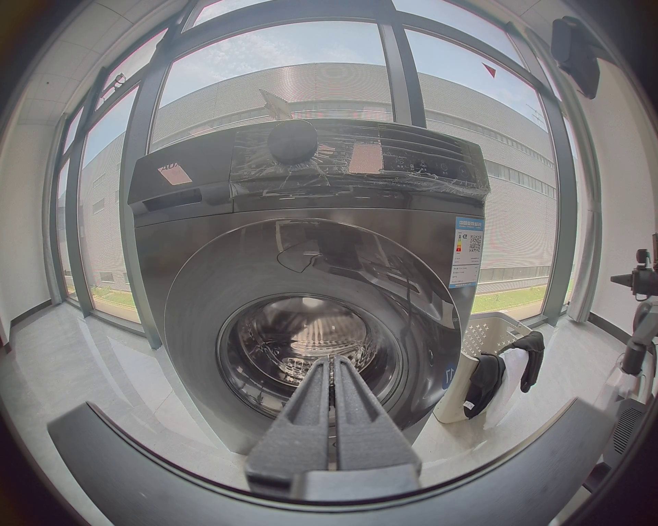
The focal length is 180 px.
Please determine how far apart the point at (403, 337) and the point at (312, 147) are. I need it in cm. about 27.6 cm
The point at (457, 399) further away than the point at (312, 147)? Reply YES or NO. YES
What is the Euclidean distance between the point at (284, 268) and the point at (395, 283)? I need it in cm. about 12.6 cm
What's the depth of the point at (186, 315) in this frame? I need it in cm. about 20.4 cm
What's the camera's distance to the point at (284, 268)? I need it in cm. about 19.5 cm
